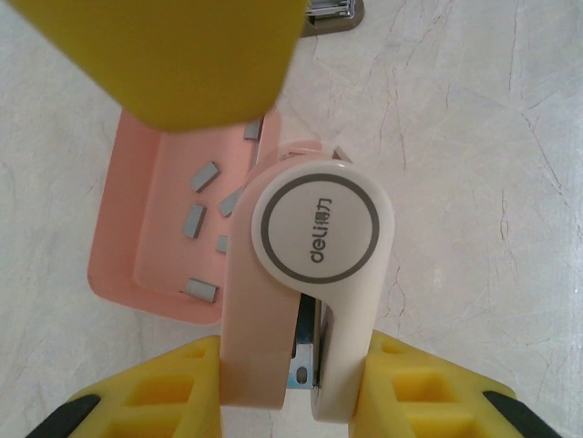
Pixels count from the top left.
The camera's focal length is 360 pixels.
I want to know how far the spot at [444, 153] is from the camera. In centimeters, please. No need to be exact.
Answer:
It's 24 cm away.
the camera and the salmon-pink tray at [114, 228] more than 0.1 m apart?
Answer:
yep
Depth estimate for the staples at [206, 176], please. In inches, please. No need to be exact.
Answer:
Approximately 12 in.
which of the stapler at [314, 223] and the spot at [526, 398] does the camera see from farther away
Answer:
The farther one is the spot at [526, 398].
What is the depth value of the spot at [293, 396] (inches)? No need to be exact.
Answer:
The spot at [293, 396] sits about 10 in away.
